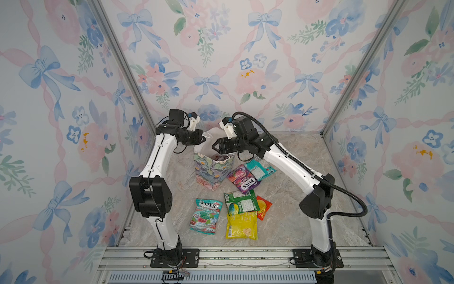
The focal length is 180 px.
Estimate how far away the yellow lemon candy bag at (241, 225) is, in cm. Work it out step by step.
Physical size ≈ 14.9 cm
Edge pixels: (225, 225), (257, 225)
Size in pixels = 257 - 225 = 32 px
Depth = focal length · physical size / size in pixels = 180 · 14.9 / 32 = 83.8 cm
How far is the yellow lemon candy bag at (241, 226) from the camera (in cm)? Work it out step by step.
Physical size ≈ 11.1 cm
Edge pixels: (241, 213), (241, 238)
Size in pixels = 238 - 213 = 25 px
Depth = focal length · physical size / size in pixels = 180 · 11.1 / 25 = 79.9 cm
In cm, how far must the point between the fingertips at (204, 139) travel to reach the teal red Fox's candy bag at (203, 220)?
38.9
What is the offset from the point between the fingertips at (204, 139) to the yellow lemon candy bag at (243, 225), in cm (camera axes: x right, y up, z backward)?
18.9, -40.7, 5.7
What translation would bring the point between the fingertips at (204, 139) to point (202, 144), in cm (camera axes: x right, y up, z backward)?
-0.8, -3.0, 1.4
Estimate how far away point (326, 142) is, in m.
1.24
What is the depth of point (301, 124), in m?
1.22
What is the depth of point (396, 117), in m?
0.74
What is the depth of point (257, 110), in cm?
112.8
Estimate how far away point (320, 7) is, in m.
0.73
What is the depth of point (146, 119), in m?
1.13
